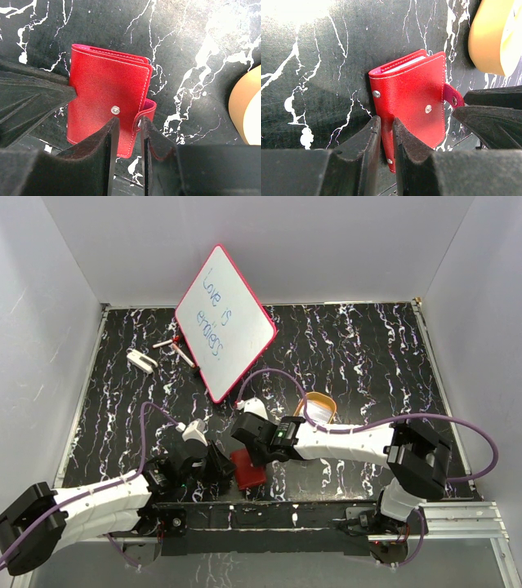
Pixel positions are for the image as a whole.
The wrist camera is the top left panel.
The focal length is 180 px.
Does the spot at (13, 112) sit beyond the 10 centimeters mark from the camera? (yes/no)
yes

Who is nearer to the camera, the card holder at (105, 98) or the tray at (250, 98)? Tell me briefly.
Looks like the tray.

camera to the spot at (178, 138) distance pls
Tell me briefly.
19.9 centimeters from the camera.

Compare the spot at (36, 59) with the spot at (221, 43): which one is closer to the camera? Tell me briefly.
Should be the spot at (221, 43).

What is the distance between the camera and the spot at (157, 174)? Tell me briefly.
Looks like 5.2 centimeters.

what is distance of the spot at (49, 11) to the camera
Tell me briefly.
Depth: 16.8 centimeters.

How far apart, point to point, are the card holder at (105, 98) and the tray at (250, 98)? Tell me briefly.
Just about 12.3 centimeters.

The spot at (233, 16) — depth? Tell me briefly.
14.9 centimeters or so.

